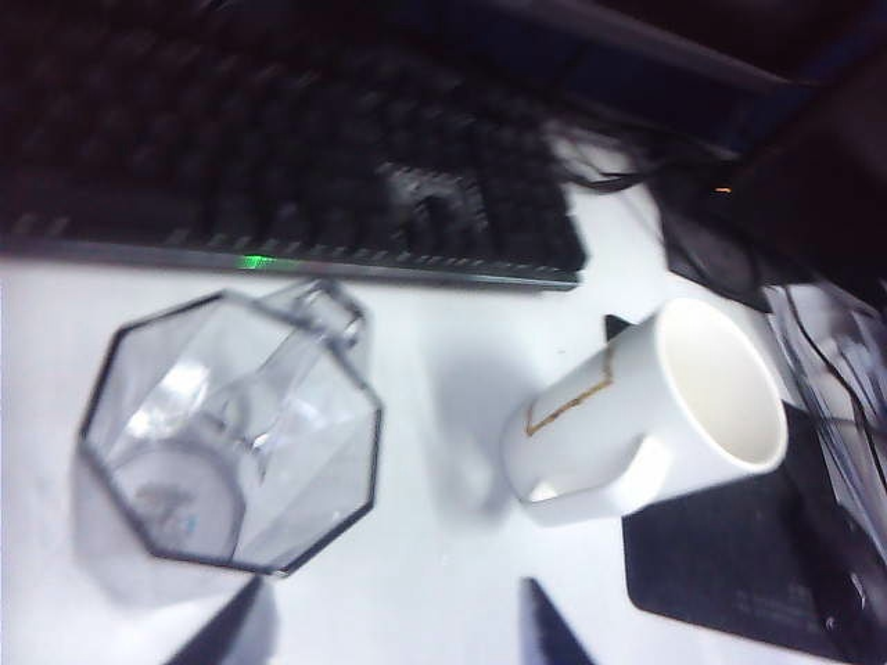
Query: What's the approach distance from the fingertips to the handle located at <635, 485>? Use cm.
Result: 12.7 cm along the approach axis.
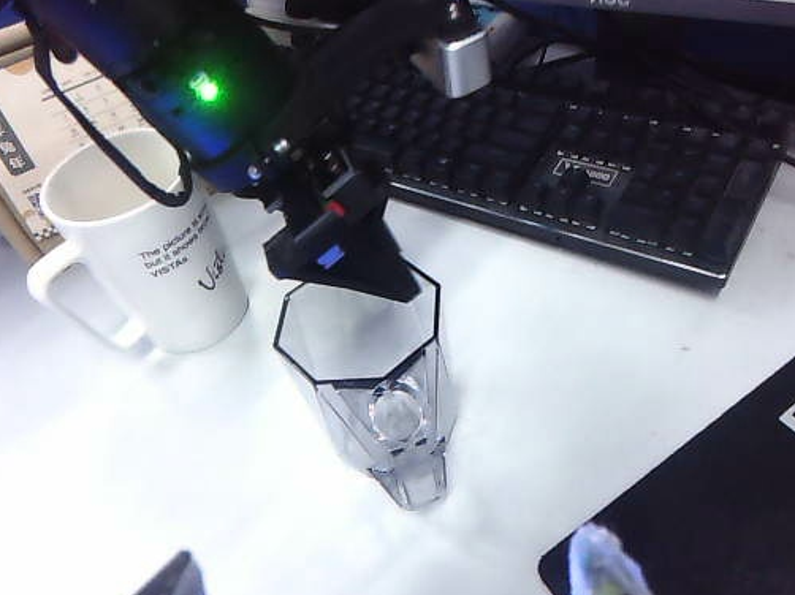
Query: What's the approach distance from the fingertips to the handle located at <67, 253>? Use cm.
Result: 27.8 cm along the approach axis.
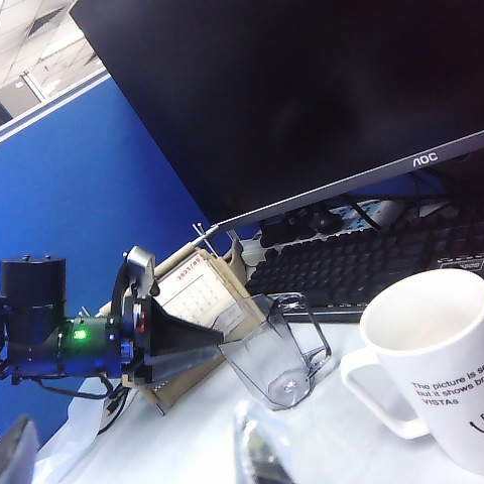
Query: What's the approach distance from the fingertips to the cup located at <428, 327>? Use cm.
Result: 19.5 cm along the approach axis.
